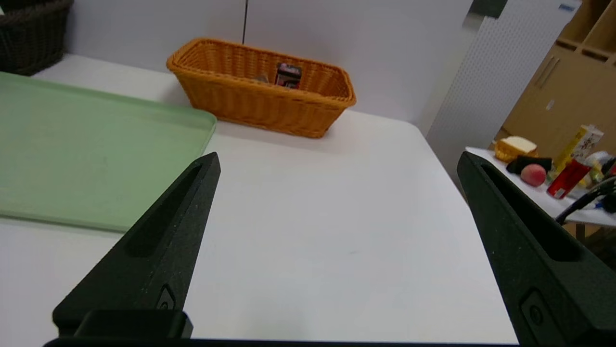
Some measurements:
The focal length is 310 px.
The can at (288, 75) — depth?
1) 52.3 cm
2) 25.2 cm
1) 52.3 cm
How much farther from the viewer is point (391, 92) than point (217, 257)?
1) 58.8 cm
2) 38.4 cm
2) 38.4 cm
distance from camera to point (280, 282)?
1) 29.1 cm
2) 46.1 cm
1) 29.1 cm
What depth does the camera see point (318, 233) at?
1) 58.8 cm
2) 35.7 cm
2) 35.7 cm
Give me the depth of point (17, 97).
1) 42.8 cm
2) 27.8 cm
1) 42.8 cm
